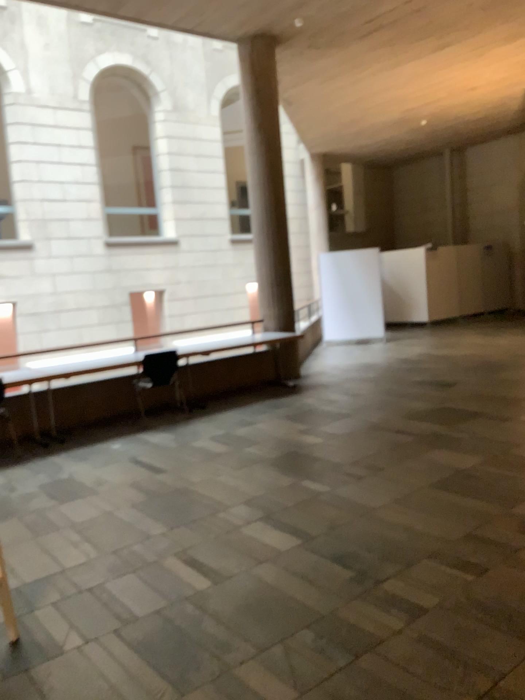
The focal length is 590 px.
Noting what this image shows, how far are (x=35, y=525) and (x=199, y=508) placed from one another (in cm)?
109

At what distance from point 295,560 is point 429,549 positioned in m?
0.71

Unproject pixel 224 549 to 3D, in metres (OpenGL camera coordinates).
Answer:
(-0.22, -1.14, -3.33)

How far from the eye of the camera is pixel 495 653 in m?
2.25

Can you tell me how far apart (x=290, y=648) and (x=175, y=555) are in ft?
3.67

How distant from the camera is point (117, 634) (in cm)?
259

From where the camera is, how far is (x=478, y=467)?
14.0 feet

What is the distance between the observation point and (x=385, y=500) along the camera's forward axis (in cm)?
383

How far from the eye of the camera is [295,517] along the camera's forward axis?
3699mm

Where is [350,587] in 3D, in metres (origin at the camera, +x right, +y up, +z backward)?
(0.41, -1.14, -2.81)

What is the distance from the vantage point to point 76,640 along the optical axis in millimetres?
2582

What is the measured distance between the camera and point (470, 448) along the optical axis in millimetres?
4676

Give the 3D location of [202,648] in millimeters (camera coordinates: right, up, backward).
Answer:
(-252, -1237, -2434)

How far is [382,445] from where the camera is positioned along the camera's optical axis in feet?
16.3

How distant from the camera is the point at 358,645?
2363mm
